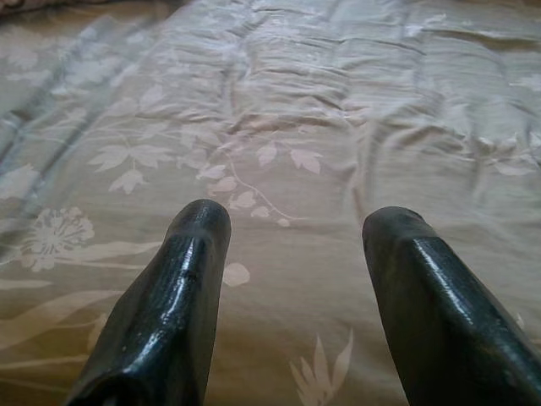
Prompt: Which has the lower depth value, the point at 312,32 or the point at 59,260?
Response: the point at 59,260

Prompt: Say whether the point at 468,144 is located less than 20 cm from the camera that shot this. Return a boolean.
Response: false

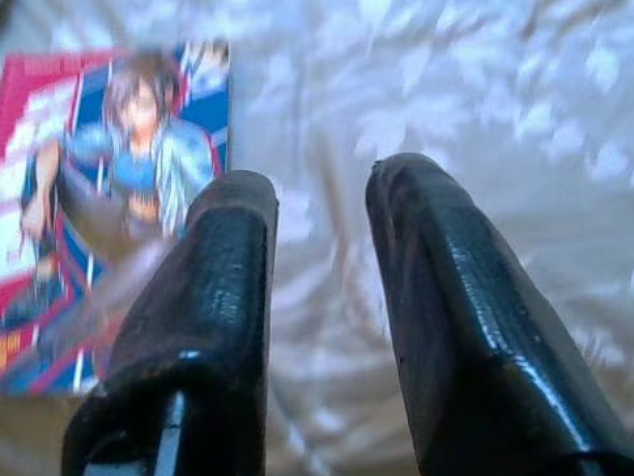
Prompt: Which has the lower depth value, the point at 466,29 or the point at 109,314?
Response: the point at 109,314

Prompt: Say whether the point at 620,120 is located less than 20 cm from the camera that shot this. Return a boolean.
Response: false

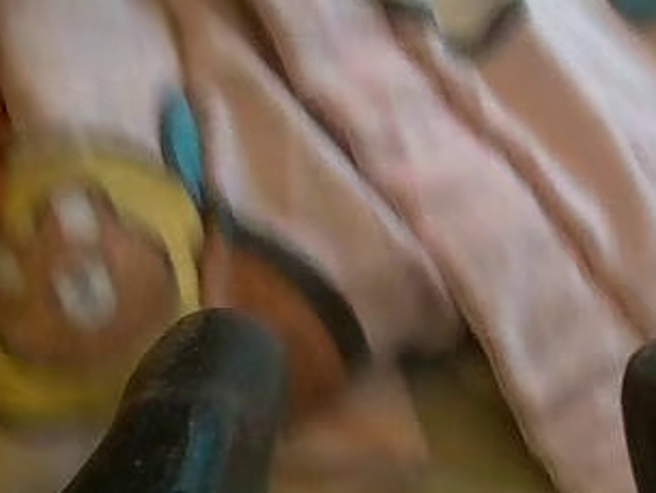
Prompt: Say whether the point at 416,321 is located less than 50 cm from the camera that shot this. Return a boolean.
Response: true

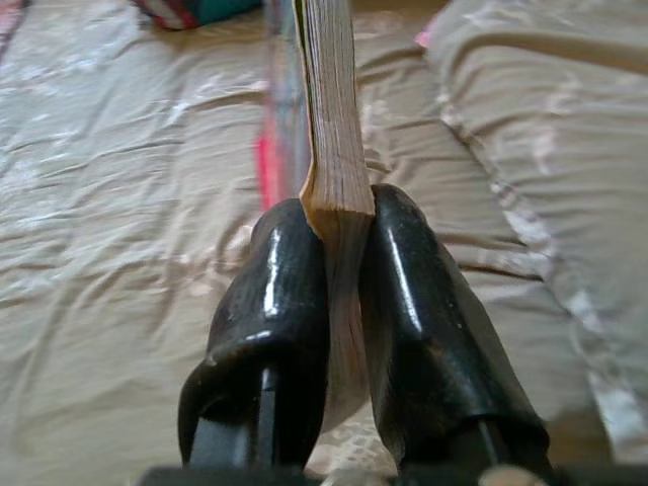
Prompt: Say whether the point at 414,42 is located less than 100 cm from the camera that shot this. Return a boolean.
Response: true

